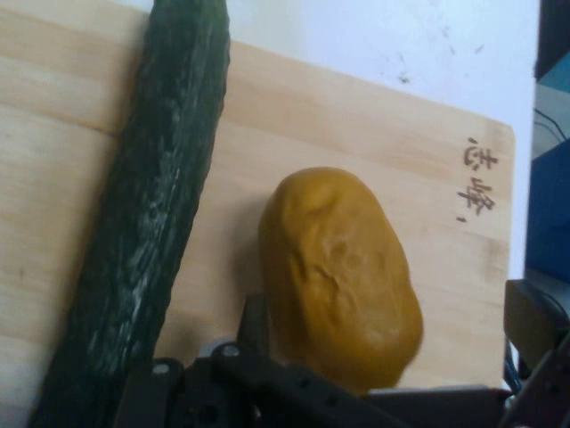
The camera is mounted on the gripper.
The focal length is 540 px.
As the crow flies, the lumpy yellow-brown potato at (343, 271) to the spot at (402, 103) is 13 cm.
Between the spot at (125, 28) and the lumpy yellow-brown potato at (343, 271), the one more in the foreground is the lumpy yellow-brown potato at (343, 271).
Comparing how far the spot at (402, 103) and the spot at (226, 386) are from the camera, the nearer is the spot at (226, 386).
